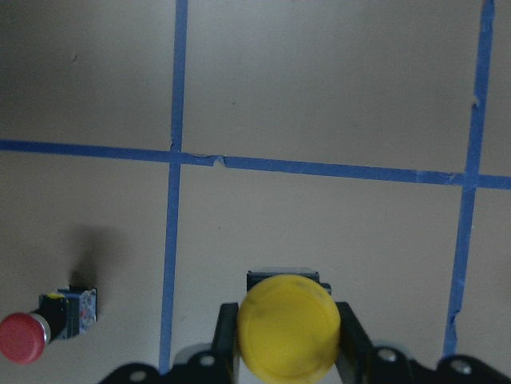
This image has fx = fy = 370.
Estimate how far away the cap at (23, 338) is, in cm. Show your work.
Physical span ≈ 3.8 cm
Opposite edges: (23, 313), (23, 364)
Span in pixels = 364 - 313 = 51 px
Depth = focal length × physical span / span in pixels = 370 × 3.8 / 51 = 27.6 cm
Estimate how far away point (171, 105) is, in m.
0.318
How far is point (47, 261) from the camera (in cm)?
34.3
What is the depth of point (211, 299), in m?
0.325
